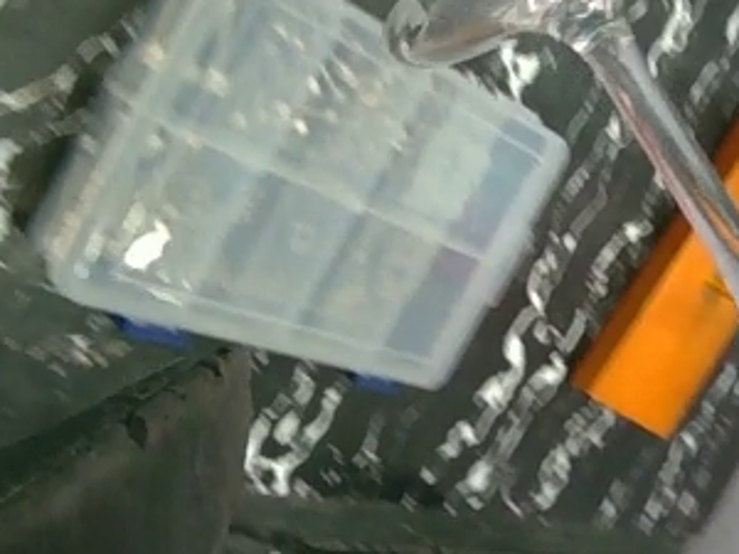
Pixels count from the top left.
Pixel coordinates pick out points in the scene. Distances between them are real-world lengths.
| distance between the point at 602,232 and the point at 252,272 | 26.4 cm |
| true distance the point at 94,20 to the point at 195,385 | 27.8 cm |
| distance camera to the point at 575,513 | 74.2 cm |
| camera range to the point at 94,20 | 38.6 cm |
| farther item, the point at 402,272 vs the point at 602,232 | the point at 602,232 |
| the point at 597,198 depth | 59.8 cm |
| the point at 195,385 or the point at 252,272 in front | the point at 195,385 |
